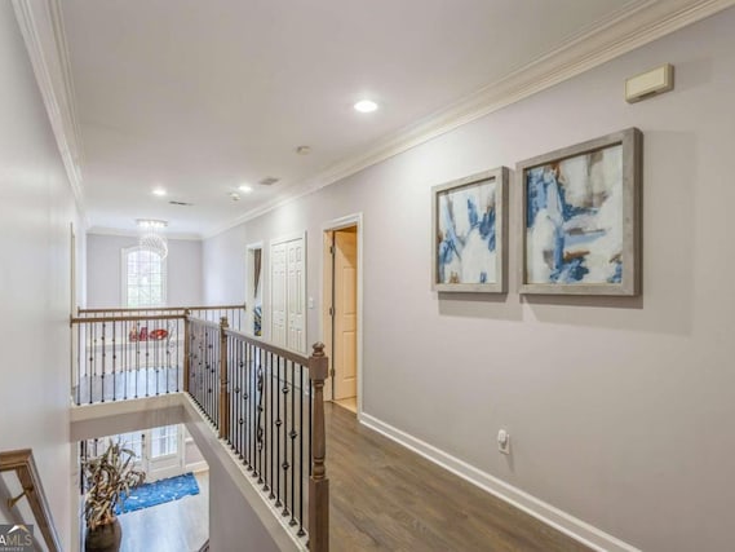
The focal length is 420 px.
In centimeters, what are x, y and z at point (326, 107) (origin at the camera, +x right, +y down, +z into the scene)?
(-30, -123, 306)

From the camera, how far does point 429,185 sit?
326 cm

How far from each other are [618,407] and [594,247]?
31.8 inches

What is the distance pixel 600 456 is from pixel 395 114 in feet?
8.40

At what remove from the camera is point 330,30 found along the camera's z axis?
84.5 inches

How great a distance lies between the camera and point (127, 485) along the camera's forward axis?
6.14 m

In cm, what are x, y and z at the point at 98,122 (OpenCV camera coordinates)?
(-216, -123, 335)

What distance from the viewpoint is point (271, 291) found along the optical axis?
614cm

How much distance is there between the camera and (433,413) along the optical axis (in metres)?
3.20

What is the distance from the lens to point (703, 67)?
1810mm

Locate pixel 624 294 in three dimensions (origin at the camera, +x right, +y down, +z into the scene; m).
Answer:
(1.24, 0.09, 2.03)

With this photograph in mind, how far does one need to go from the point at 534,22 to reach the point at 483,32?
24 cm

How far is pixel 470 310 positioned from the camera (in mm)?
2916

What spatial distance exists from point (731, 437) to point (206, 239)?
1008cm

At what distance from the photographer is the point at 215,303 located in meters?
9.19

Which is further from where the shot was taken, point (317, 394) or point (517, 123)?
point (517, 123)

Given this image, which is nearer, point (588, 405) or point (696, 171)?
point (696, 171)

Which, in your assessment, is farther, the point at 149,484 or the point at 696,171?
the point at 149,484

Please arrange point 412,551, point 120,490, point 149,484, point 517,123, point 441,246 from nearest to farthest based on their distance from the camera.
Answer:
point 412,551, point 517,123, point 441,246, point 120,490, point 149,484

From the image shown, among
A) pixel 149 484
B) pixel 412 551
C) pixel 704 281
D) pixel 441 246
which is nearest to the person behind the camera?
pixel 704 281

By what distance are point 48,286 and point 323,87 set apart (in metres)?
2.23

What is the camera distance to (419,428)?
11.0 feet

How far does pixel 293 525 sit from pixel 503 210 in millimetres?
2227
